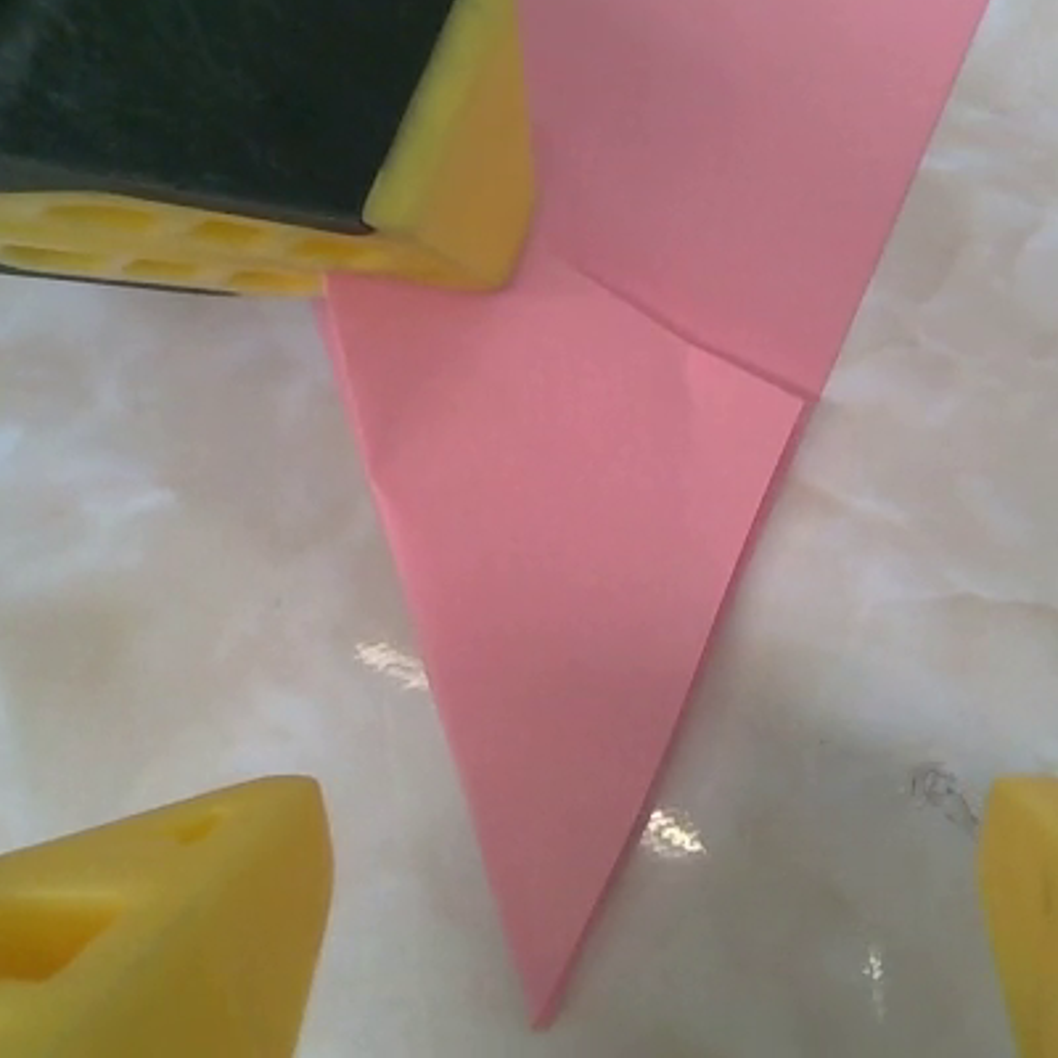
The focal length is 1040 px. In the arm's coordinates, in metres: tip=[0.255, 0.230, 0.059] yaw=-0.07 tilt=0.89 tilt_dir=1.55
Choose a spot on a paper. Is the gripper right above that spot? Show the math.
Paper: at (599, 506)
Going straight down, the gripper lands at: (681, 859)
Error right in the image ≈ -0.012 m
Error up in the image ≈ 0.050 m
Image right, in the arm's axes = (cos(yaw), sin(yaw)) = (cos(-0.07), sin(-0.07)) = (0.998, -0.070)
Image up, in the arm's axes = (-sin(yaw), cos(yaw)) = (0.070, 0.998)
Move = error right * image right + error up * image up = -0.012 * (0.998, -0.070) + 0.050 * (0.070, 0.998) = (-0.008, 0.051) m
Goal = tip + move = (0.255, 0.230) + (-0.008, 0.051) = (0.247, 0.281) m
Length of the move = sqrt((-0.008)^2 + 0.051^2) = 0.052 m
Lined up (within 0.02 m)? 0.052 >= 0.02, so no
